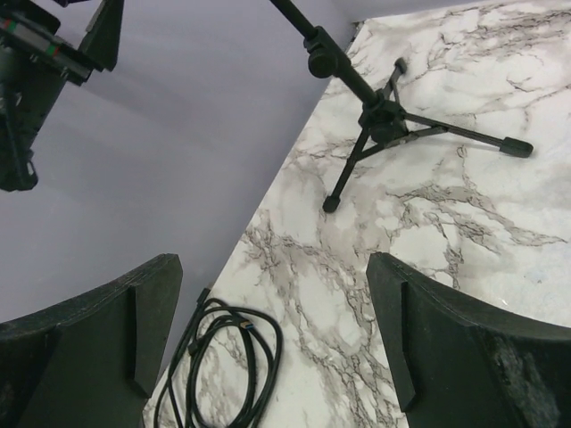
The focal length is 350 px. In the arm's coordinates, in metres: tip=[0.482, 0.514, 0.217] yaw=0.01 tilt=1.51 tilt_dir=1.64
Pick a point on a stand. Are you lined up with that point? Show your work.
Stand: pixel (384, 116)
Where the gripper would land if it went straight down: (460, 344)
Error right in the picture ≈ 0.014 m, after correcting for the viewing angle (in raw pixels, the point is left of the landing spot)
Error up in the picture ≈ 0.188 m
Picture right, in the arm's axes = (cos(yaw), sin(yaw)) = (cos(0.01), sin(0.01)) = (1.000, 0.010)
Picture up, in the arm's axes = (-sin(yaw), cos(yaw)) = (-0.010, 1.000)
Move = error right × picture right + error up × picture up = 0.014 × (1.000, 0.010) + 0.188 × (-0.010, 1.000) = (0.012, 0.188) m
New position = tip + move = (0.482, 0.514) + (0.012, 0.188) = (0.494, 0.702) m
Distance to move = √(0.012² + 0.188²) = 0.188 m
Lined up (within 0.02 m)? 0.188 ≥ 0.02, so no
